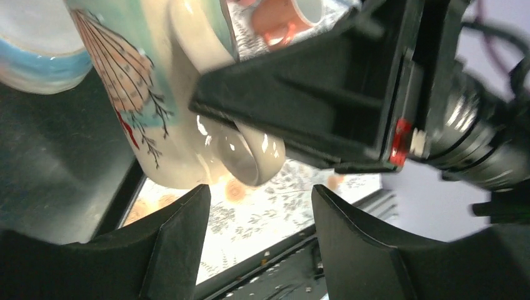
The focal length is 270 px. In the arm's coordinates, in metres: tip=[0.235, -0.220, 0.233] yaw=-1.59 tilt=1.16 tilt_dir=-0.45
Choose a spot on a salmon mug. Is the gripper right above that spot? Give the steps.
Salmon mug: pixel (282, 18)
Spot straight below the gripper: (138, 184)
Error right in the picture ≈ 0.174 m
Error up in the picture ≈ 0.246 m
Picture right, in the arm's axes = (cos(yaw), sin(yaw)) = (cos(-1.59), sin(-1.59)) = (-0.019, -1.000)
Picture up, in the arm's axes = (-sin(yaw), cos(yaw)) = (1.000, -0.019)
Move = error right × picture right + error up × picture up = 0.174 × (-0.019, -1.000) + 0.246 × (1.000, -0.019) = (0.243, -0.179) m
New position = tip + move = (0.235, -0.220) + (0.243, -0.179) = (0.478, -0.399) m
Length of the move = √(0.243² + (-0.179)²) = 0.302 m
Lined up (within 0.02 m)? 0.302 ≥ 0.02, so no
